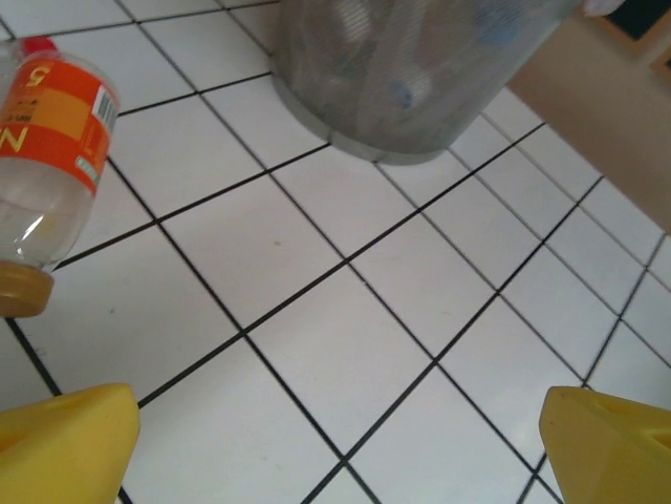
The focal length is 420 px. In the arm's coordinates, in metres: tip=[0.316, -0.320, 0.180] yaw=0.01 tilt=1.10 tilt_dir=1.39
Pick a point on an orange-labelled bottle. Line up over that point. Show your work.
Orange-labelled bottle: pixel (59, 155)
Going straight down, the gripper lands at: (232, 482)
Offset right in the image ~ -0.126 m
Offset up in the image ~ 0.148 m
Image right, in the arm's axes = (cos(yaw), sin(yaw)) = (cos(0.01), sin(0.01)) = (1.000, 0.010)
Image up, in the arm's axes = (-sin(yaw), cos(yaw)) = (-0.010, 1.000)
Move = offset right * image right + offset up * image up = -0.126 * (1.000, 0.010) + 0.148 * (-0.010, 1.000) = (-0.127, 0.147) m
Target = tip + move = (0.316, -0.320) + (-0.127, 0.147) = (0.189, -0.173) m
Length of the move = sqrt((-0.127)**2 + 0.147**2) = 0.194 m
Already lined up (within 0.02 m)? 0.194 >= 0.02, so no
